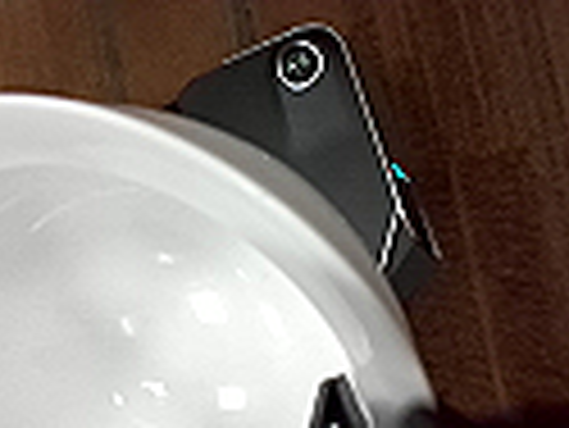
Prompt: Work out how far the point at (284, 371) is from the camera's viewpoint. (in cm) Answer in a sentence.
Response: I'd estimate 15.2 centimeters.

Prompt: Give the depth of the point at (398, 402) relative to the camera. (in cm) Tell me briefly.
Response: Depth: 10.5 centimeters.

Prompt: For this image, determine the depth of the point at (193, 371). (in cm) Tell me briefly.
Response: About 16.0 centimeters.

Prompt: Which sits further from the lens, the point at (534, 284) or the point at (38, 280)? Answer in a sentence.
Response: That would be the point at (534, 284).

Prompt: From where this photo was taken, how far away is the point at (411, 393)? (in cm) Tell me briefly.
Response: Maybe 10.3 centimeters.

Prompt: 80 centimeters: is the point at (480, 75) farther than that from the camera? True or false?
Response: False

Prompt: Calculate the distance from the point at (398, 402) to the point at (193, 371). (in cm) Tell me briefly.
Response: Looks like 8.5 centimeters.

